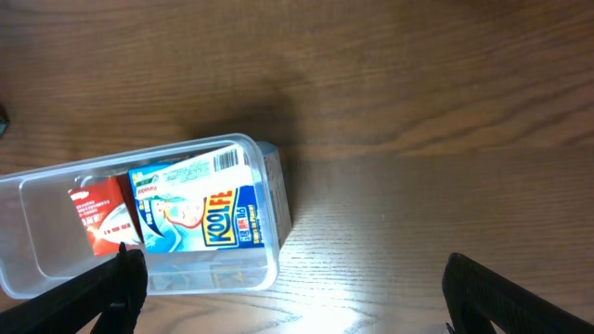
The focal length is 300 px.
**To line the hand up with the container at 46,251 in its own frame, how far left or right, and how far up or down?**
29.9 centimetres left; 17.2 centimetres down.

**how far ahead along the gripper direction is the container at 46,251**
20.9 centimetres.

